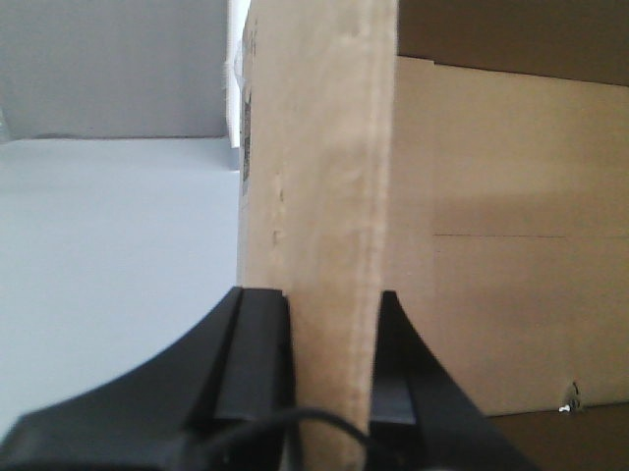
When you look at this picture and think about how far things are from the camera, which would you say is nearer, the spot at pixel (548, 390) or the spot at pixel (274, 374)? Reply in plain English.
Answer:
The spot at pixel (274, 374), by the look of it.
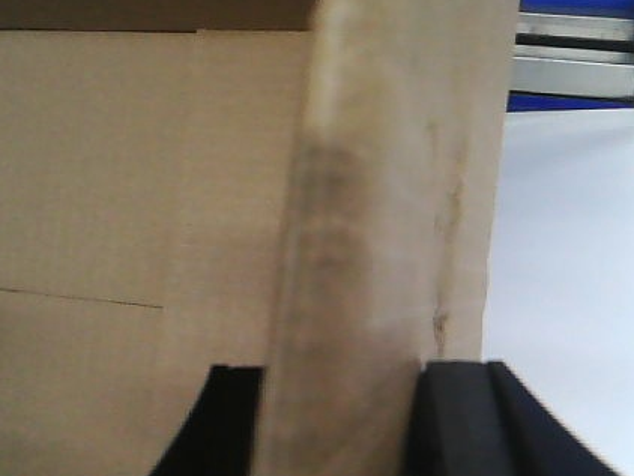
When you look at this picture and think about how far things are from the camera, which would you say is nearer, the spot at pixel (2, 256) or the spot at pixel (250, 392)? Reply in plain English.
Answer:
The spot at pixel (250, 392), by the look of it.
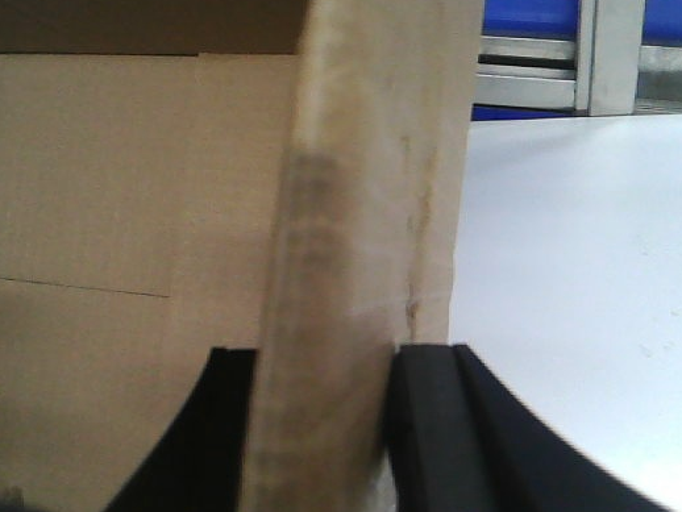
When you look at this picture and think about how far things are from the camera, which would you say is nearer, the spot at pixel (661, 107) or the spot at pixel (628, 445)? Reply in plain English.
Answer:
The spot at pixel (628, 445), by the look of it.
